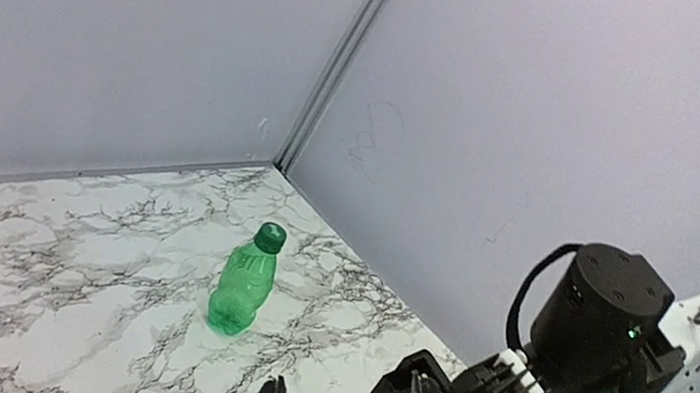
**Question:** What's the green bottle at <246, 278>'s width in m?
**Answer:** 0.055

